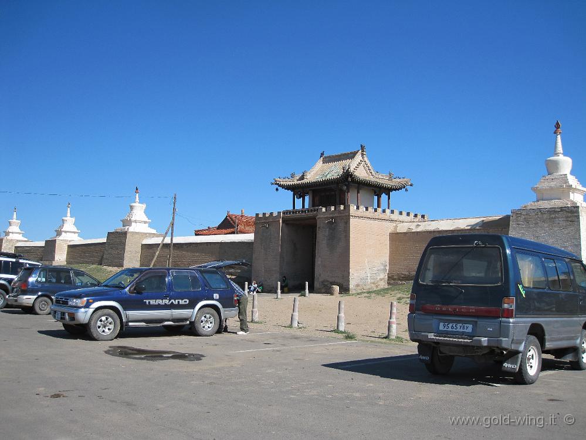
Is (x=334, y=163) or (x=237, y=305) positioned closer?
(x=237, y=305)

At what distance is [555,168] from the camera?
74.7ft

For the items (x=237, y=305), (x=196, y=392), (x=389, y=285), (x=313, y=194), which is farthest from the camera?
(x=313, y=194)

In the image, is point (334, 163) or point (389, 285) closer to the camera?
point (389, 285)

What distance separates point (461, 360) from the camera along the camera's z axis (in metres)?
10.1

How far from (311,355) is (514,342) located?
416cm

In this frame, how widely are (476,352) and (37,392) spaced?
5768 mm

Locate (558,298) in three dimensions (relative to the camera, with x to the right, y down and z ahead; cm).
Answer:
(429, 127, 838)

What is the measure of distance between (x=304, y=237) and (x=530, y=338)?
27.8 metres

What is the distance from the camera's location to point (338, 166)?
3584cm

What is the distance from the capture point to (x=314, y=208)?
3231cm

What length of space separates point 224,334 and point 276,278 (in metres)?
19.7

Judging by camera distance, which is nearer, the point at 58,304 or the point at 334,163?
the point at 58,304

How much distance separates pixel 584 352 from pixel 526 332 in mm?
2656

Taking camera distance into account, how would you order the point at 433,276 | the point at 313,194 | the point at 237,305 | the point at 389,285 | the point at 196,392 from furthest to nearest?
the point at 313,194, the point at 389,285, the point at 237,305, the point at 433,276, the point at 196,392

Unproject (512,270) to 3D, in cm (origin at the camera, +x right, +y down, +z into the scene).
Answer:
(308, 71, 730)

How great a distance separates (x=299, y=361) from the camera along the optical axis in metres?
9.27

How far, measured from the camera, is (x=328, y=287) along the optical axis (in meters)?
30.4

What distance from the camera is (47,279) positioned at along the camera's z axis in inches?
669

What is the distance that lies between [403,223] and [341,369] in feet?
77.7

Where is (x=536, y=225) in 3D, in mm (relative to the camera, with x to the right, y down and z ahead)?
(10707, 258, 22837)

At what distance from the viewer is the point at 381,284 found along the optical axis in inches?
1198

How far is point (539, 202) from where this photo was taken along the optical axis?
22962mm
